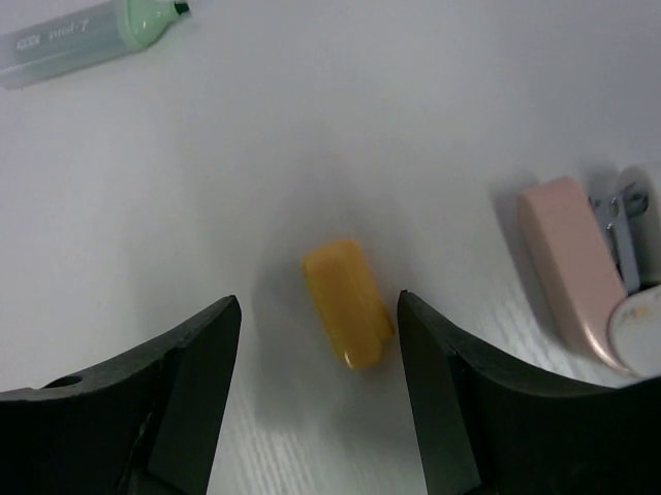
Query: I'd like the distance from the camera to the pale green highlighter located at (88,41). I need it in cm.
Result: Looks like 18.2 cm.
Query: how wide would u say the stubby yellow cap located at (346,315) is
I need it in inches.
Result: It's about 0.9 in across.
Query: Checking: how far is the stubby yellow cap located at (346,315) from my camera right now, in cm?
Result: Maybe 14.1 cm.
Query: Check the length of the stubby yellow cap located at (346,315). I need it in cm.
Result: I'd put the stubby yellow cap located at (346,315) at 4.6 cm.
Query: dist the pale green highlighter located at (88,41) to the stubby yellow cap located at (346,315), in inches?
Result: Approximately 6.6 in.
